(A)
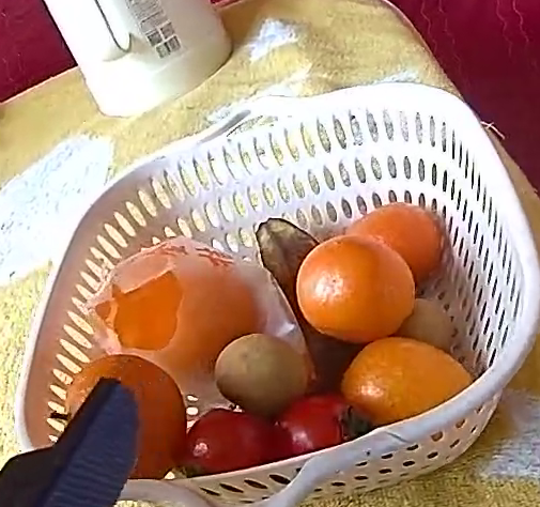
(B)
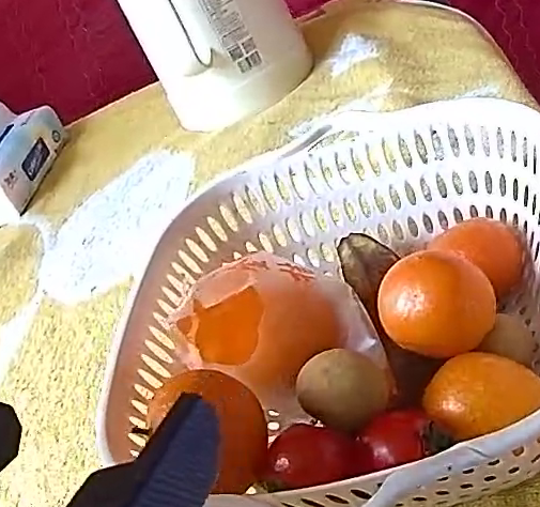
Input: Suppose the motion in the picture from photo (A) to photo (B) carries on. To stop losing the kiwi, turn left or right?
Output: right
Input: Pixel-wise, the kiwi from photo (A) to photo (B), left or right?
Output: right
